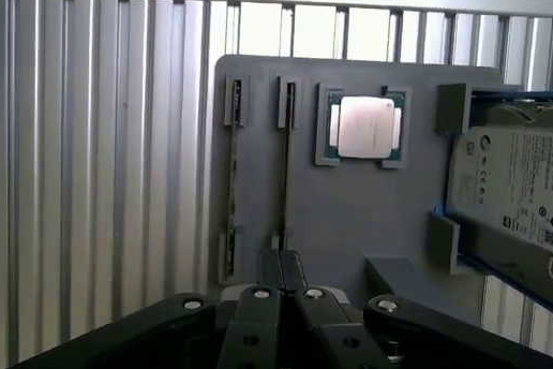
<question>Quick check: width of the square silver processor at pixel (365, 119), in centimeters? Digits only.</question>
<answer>3.8</answer>
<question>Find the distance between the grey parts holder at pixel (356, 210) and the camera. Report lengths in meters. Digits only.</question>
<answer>0.309</answer>
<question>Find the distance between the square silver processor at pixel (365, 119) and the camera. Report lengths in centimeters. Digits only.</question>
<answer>29.0</answer>
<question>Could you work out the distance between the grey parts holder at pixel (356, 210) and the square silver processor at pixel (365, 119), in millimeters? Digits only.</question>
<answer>69</answer>
